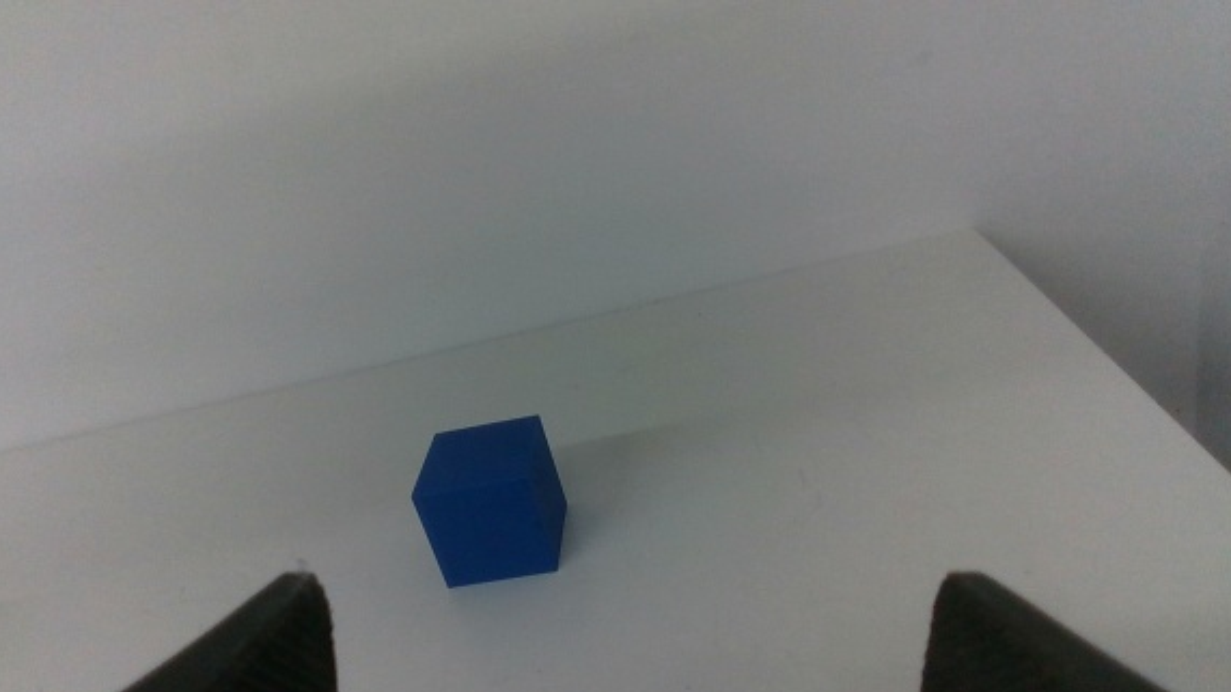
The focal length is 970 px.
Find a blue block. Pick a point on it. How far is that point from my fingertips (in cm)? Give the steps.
Where the fingertips would meet: pixel (632, 645), depth: about 11.9 cm
Blue block: pixel (488, 499), depth: about 39.9 cm
Forward = object depth - fingertip depth = 39.9 - 11.9 = 28.0 cm
Right of the fingertips: about -4.3 cm
Down from the fingertips: about 1.5 cm
Total distance = sqrt(forward^2 + right^2 + down^2) = sqrt(28.0^2 + (-4.3)^2 + 1.5^2) = 28.4 cm
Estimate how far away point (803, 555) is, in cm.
39.7
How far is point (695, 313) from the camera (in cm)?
61.7
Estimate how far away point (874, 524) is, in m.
0.403
